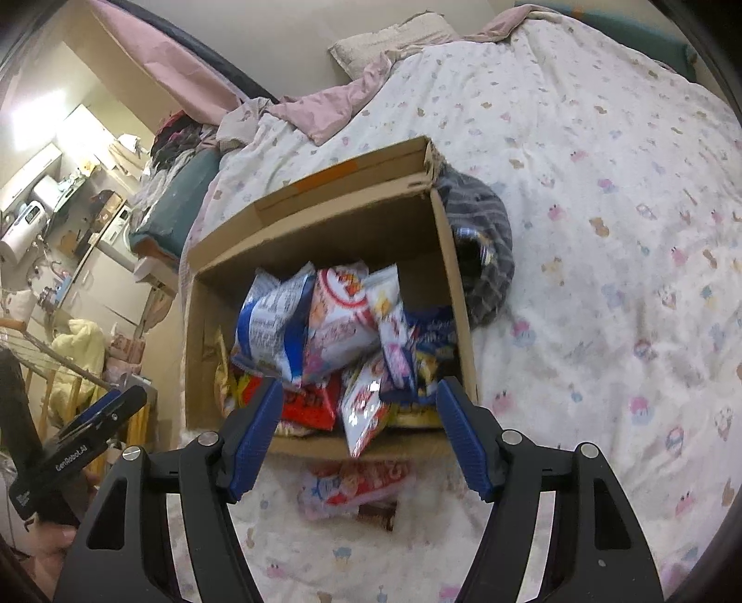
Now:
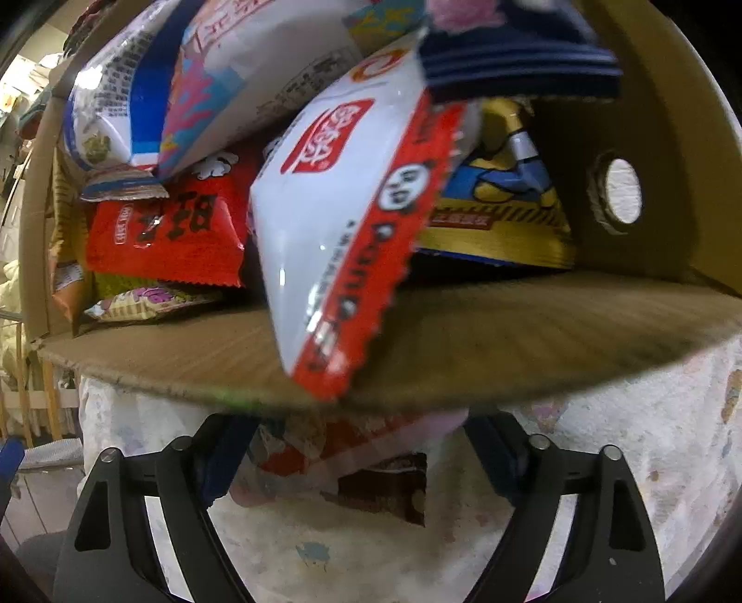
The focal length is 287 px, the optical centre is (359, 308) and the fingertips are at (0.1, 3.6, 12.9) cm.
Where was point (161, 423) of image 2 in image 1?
[264, 485]
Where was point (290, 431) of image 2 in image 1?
[342, 487]
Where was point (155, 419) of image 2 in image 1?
[262, 483]
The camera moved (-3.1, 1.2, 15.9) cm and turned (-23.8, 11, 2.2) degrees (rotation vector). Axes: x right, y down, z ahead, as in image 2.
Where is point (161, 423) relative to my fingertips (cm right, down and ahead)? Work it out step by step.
In image 1: (264, 485)
Lens distortion: too large to triangulate
Estimated depth ≈ 13.7 cm
Right of the camera ≈ -12.4 cm
Down from the camera ≈ 7.2 cm
From the fingertips = (right, down, depth) - fingertips = (-12.4, 7.2, 13.7) - (0.1, 3.6, 12.9) = (-12.5, 3.6, 0.8) cm
Would closing now pinch that exact spot? no
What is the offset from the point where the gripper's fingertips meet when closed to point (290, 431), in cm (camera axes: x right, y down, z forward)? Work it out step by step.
In image 1: (342, 487)
Lens distortion: too large to triangulate
Estimated depth ≈ 10.3 cm
Right of the camera ≈ -2.7 cm
Down from the camera ≈ 4.8 cm
From the fingertips = (right, down, depth) - fingertips = (-2.7, 4.8, 10.3) - (0.1, 3.6, 12.9) = (-2.8, 1.2, -2.6) cm
Would closing now pinch that exact spot? maybe
